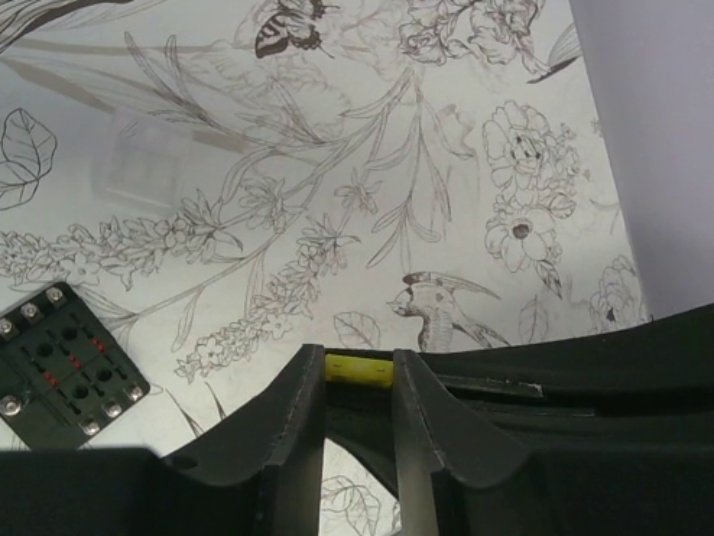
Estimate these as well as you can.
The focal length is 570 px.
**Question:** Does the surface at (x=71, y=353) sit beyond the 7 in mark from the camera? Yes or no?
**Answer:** yes

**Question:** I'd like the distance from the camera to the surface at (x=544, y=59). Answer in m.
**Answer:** 0.599 m

